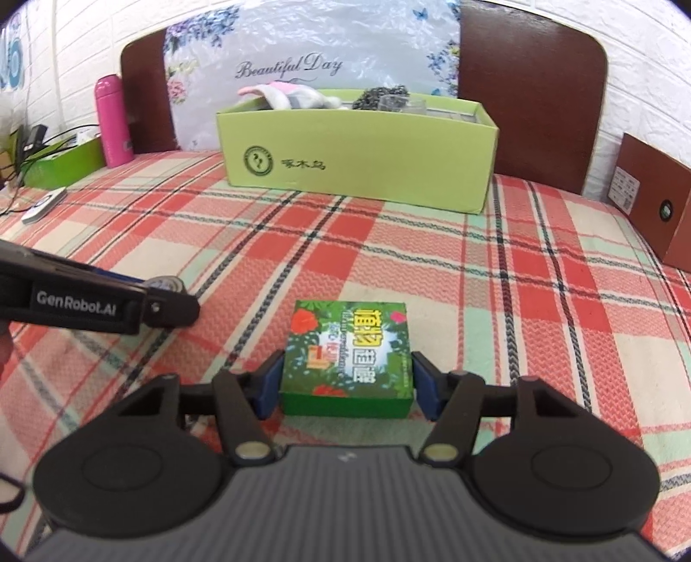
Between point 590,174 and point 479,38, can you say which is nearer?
point 479,38

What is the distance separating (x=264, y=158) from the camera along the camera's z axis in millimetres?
304

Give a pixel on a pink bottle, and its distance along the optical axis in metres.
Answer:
(112, 121), 0.442 metres

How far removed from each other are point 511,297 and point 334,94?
343mm

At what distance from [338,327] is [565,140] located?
406 mm

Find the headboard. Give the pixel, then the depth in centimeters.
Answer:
(531, 95), 31.1 centimeters

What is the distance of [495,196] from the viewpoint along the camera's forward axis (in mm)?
313

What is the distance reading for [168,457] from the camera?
48 millimetres

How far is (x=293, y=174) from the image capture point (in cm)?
30.9

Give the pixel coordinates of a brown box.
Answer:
(652,203)

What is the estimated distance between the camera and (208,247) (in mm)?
245

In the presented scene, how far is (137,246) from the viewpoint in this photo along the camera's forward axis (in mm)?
253

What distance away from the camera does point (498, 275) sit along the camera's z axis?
22.1cm

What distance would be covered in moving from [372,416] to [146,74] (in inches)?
26.35

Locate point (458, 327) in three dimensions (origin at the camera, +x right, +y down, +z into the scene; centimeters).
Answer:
(6.7, 2.9, 18.4)

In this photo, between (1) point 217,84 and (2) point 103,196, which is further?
(1) point 217,84

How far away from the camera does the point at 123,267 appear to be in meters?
0.227

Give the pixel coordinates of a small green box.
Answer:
[348,359]

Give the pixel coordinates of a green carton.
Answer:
(65, 160)

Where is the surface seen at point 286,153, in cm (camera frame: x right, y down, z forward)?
(-5.9, -12.4, 29.5)

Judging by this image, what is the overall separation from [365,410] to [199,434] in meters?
0.075

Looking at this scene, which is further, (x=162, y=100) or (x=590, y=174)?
(x=162, y=100)

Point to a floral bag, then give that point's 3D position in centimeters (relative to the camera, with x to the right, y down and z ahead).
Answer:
(311,65), at (-4.8, -29.6, 37.1)
